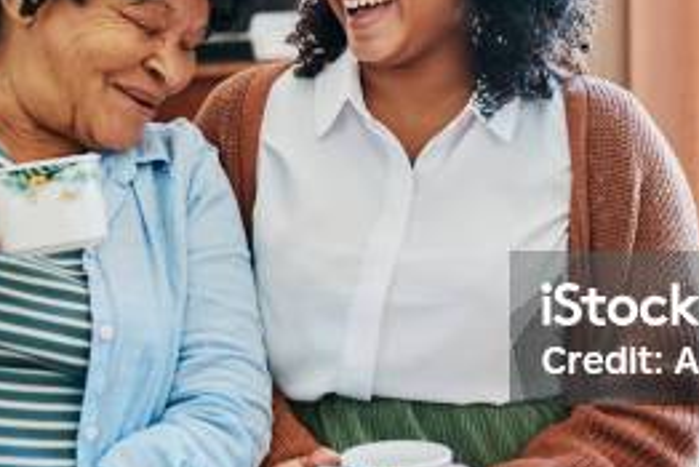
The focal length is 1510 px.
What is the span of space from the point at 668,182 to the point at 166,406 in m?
0.54

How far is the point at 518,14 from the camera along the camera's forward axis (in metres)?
1.56

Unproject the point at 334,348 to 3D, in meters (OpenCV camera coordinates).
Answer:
(-0.01, 0.11, 1.48)

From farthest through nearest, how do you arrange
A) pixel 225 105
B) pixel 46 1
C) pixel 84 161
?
pixel 225 105, pixel 46 1, pixel 84 161

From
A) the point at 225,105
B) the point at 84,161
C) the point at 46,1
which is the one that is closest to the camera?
the point at 84,161

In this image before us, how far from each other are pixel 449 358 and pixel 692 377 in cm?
23

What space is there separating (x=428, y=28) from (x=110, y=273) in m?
0.43

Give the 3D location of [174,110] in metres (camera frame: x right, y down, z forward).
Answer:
(-0.35, -0.25, 3.04)

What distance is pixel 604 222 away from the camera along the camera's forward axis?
1479 millimetres

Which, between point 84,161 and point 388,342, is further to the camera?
point 388,342

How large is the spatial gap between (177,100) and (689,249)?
69.2 inches

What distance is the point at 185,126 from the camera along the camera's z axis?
5.05 feet

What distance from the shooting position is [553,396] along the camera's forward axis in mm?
1487

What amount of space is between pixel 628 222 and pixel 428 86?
10.4 inches

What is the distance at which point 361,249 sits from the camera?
1.50 m

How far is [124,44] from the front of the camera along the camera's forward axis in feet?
4.51

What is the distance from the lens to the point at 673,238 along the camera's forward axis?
1470 mm

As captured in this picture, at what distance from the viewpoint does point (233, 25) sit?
1499 millimetres

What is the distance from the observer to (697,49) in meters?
2.65

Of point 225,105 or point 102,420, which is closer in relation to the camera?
point 102,420

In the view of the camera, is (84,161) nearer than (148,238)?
Yes

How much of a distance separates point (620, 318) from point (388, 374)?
23cm

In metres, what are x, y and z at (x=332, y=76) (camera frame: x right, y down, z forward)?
(-0.02, -0.17, 1.61)
